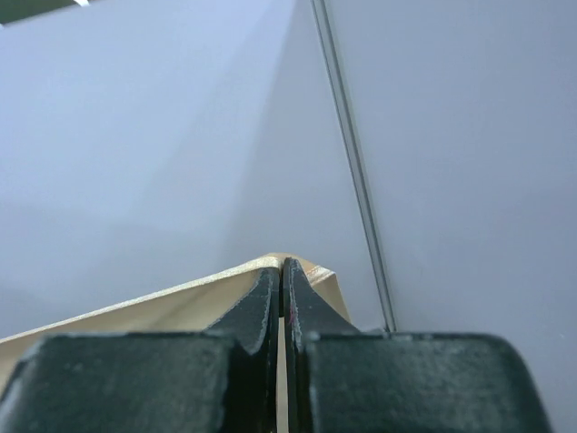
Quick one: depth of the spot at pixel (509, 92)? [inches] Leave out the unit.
13.3
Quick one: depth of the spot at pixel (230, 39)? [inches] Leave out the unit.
28.6
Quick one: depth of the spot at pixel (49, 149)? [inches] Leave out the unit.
28.9
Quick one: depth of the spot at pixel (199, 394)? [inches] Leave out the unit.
1.2
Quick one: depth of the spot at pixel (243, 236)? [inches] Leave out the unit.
33.9
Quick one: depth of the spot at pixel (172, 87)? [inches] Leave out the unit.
29.0
